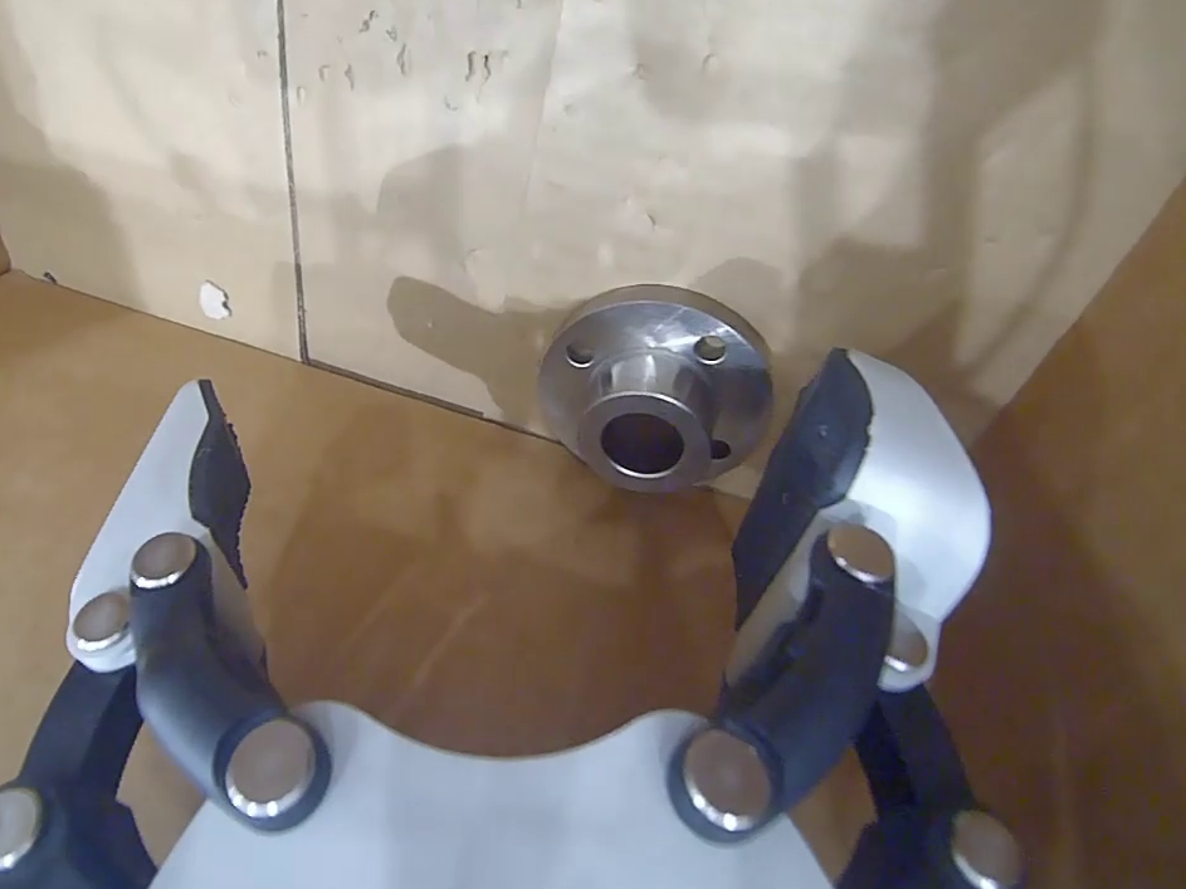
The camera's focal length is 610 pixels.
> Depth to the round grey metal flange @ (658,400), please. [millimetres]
approx. 146 mm
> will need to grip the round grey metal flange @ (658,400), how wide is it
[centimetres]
approx. 6.1 cm
